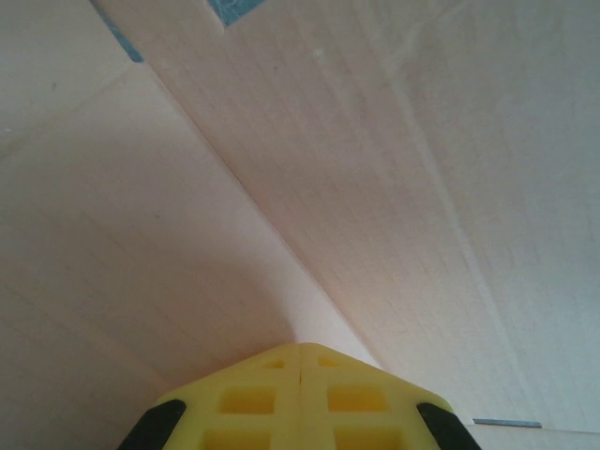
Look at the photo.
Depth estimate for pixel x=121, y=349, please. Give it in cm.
Approximately 7.3 centimeters.
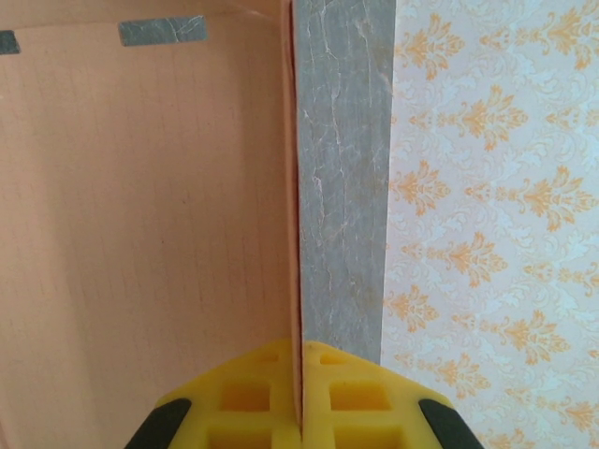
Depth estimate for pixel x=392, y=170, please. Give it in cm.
Approximately 41.0 centimeters.
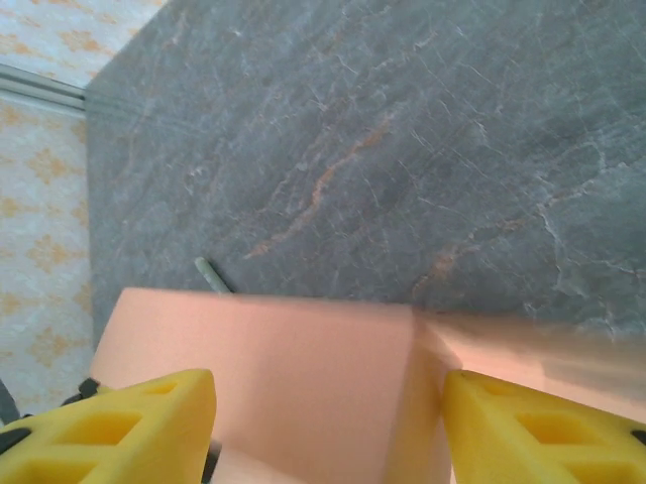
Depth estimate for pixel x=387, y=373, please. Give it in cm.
Approximately 8.6 centimeters.
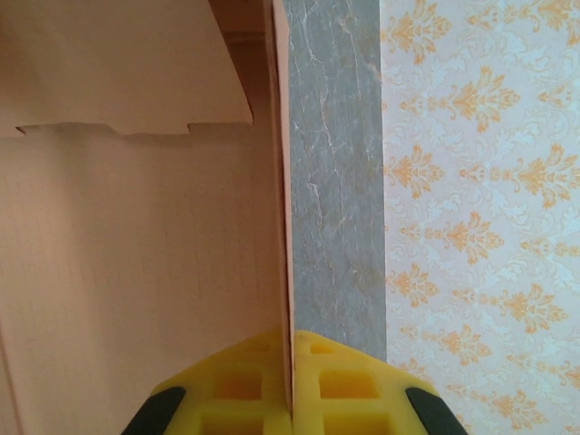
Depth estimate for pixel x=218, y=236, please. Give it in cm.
Approximately 12.5 centimeters.
